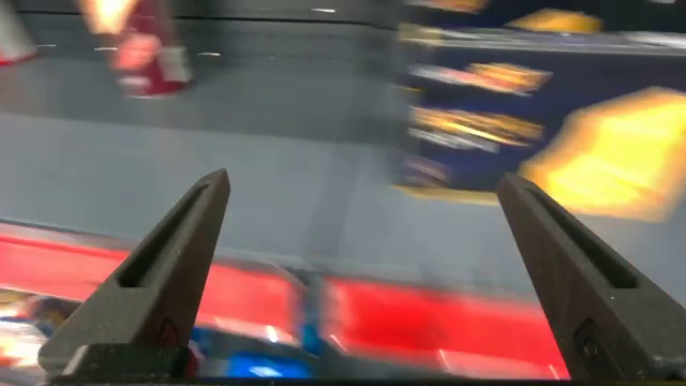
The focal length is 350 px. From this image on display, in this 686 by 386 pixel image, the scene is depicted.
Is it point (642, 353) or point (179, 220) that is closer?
point (642, 353)

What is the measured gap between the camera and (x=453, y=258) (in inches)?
8.85

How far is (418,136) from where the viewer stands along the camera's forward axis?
0.810 ft

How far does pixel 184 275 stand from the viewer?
0.284 ft

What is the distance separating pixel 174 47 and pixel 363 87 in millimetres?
213

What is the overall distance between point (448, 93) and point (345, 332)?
6.56 inches

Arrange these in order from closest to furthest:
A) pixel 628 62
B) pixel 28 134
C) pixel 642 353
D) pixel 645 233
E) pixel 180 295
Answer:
1. pixel 642 353
2. pixel 180 295
3. pixel 628 62
4. pixel 645 233
5. pixel 28 134

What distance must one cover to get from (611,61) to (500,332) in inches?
6.77

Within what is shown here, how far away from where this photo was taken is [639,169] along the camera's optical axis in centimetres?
23.9

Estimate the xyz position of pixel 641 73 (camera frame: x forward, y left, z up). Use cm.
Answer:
(20.2, -17.3, 6.7)

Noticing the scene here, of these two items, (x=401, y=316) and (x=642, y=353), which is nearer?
(x=642, y=353)

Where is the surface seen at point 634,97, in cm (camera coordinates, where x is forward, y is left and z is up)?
(21.1, -17.7, 5.6)

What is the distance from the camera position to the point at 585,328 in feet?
0.256

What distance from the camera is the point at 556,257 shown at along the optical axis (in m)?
0.089

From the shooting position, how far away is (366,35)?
1.352 feet

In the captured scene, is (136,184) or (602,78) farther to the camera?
(136,184)

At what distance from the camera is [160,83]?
380 millimetres

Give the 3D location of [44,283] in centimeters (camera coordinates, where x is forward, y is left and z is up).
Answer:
(25.4, 21.6, -6.8)

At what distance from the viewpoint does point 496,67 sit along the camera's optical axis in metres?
0.212

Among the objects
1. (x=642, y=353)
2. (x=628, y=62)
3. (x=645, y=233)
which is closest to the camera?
(x=642, y=353)

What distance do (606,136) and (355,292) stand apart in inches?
7.61

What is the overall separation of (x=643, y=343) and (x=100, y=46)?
588 mm

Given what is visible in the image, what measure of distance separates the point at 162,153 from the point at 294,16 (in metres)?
0.222
